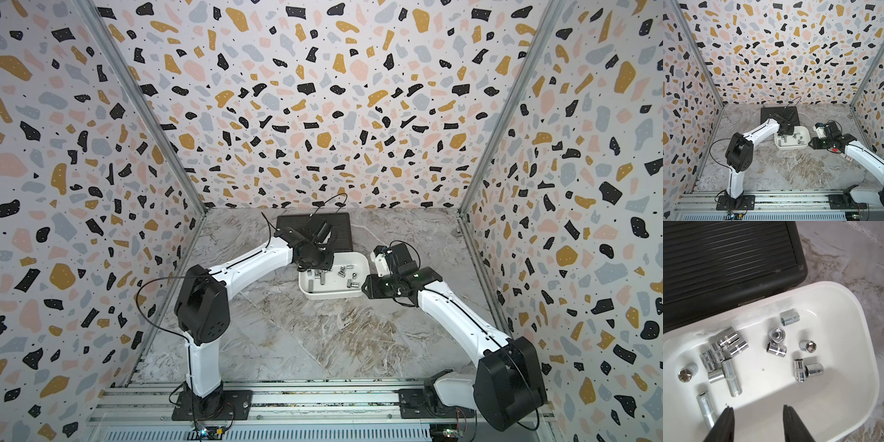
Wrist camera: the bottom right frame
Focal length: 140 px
<question>Distance of the point at (733, 250) from camera < 7 cm?</question>
<answer>no</answer>
<question>how far away is the closed black ribbed case at (671, 262) from the camera in this shot
Give it in cm.</question>
<answer>11.6</answer>
<question>Could you check which is nearer to the camera, the point at (684, 296) or the point at (855, 406)?</question>
<answer>point at (684, 296)</answer>
<question>Of the point at (764, 371) and the point at (719, 295), which has the smaller depth?</question>
<answer>point at (719, 295)</answer>
<question>Give the 3D distance separating the closed black ribbed case at (671, 262) and the point at (855, 406). Give it in cm.</question>
<answer>25.0</answer>
<question>I'd like the distance from the camera to the point at (850, 325). Give it in cm.</question>
<answer>17.8</answer>
